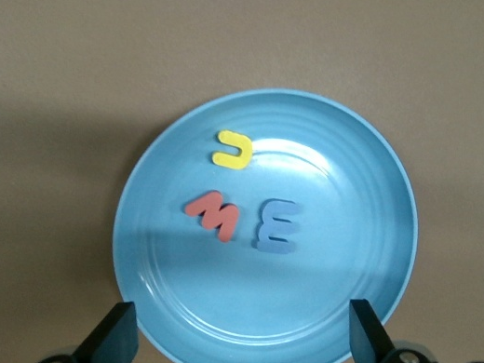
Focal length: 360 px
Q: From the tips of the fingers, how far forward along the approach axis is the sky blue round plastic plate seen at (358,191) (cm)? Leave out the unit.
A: 9.3
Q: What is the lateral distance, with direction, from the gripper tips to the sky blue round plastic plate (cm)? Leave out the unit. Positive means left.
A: -7.6
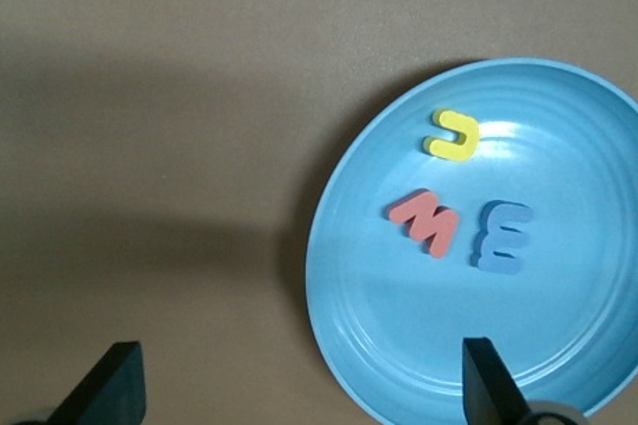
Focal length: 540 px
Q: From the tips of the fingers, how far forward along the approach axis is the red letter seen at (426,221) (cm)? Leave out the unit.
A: 10.3
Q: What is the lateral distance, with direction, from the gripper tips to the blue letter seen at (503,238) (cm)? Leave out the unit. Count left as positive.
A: -9.5
